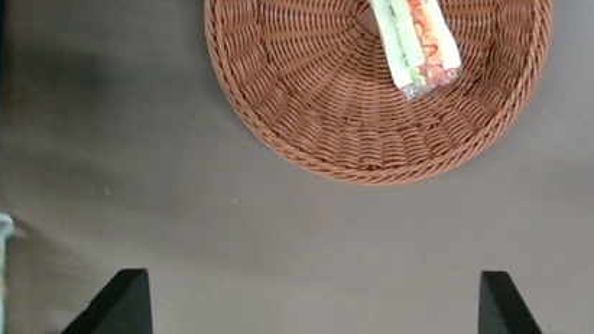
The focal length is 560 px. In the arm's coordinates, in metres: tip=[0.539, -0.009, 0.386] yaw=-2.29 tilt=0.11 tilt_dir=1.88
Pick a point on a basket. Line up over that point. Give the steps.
Basket: at (273, 39)
Spot straight below the gripper: (366, 54)
Offset right in the image ≈ -0.088 m
Offset up in the image ≈ 0.014 m
Image right, in the arm's axes = (cos(yaw), sin(yaw)) = (cos(-2.29), sin(-2.29)) = (-0.659, -0.752)
Image up, in the arm's axes = (-sin(yaw), cos(yaw)) = (0.752, -0.659)
Move = offset right × image right + offset up × image up = -0.088 × (-0.659, -0.752) + 0.014 × (0.752, -0.659) = (0.069, 0.057) m
Target = tip + move = (0.539, -0.009) + (0.069, 0.057) = (0.608, 0.048) m
Distance to move = √(0.069² + 0.057²) = 0.089 m
Already lined up (within 0.02 m)? 0.089 ≥ 0.02, so no
